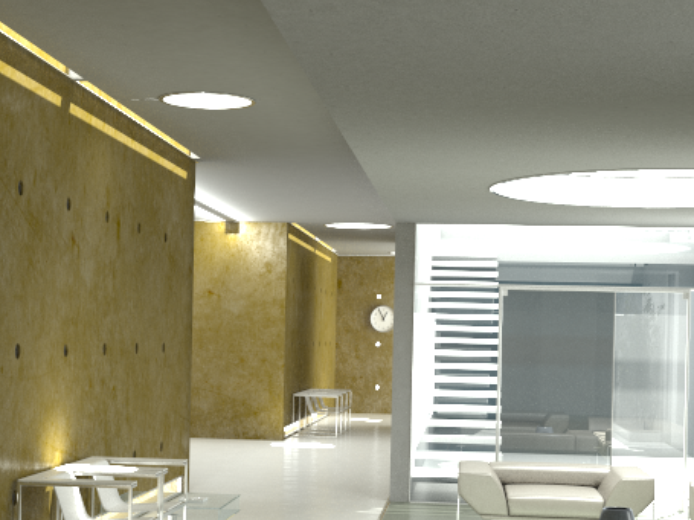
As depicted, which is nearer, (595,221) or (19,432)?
(19,432)

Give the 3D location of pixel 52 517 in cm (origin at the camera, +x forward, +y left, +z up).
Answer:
(895, 197, -173)

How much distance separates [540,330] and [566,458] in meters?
1.25

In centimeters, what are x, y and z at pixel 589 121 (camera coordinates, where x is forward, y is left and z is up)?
(692, -123, 70)

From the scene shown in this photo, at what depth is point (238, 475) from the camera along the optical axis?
15125 mm

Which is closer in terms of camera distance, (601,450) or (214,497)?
(214,497)

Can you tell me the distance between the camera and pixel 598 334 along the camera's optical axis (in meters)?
12.9

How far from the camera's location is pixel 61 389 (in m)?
9.15

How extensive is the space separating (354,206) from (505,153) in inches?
384

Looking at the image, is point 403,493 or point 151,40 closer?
point 151,40

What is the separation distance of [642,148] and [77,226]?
397 cm

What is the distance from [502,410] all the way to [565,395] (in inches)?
24.0

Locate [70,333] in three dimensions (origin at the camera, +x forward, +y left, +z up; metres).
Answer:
(9.35, 1.92, -0.51)

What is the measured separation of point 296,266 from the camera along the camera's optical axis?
2164 cm

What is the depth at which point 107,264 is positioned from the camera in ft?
33.8

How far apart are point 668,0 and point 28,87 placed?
16.3 feet

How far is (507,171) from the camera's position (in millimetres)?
9028

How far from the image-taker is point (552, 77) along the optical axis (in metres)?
5.80

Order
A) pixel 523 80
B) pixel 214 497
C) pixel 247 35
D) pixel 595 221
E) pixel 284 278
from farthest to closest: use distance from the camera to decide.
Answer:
pixel 284 278
pixel 595 221
pixel 214 497
pixel 247 35
pixel 523 80

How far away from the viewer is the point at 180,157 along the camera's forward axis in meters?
12.9

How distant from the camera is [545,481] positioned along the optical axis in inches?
428

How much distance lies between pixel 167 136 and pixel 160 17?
487cm

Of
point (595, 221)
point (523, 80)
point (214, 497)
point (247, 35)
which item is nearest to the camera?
point (523, 80)
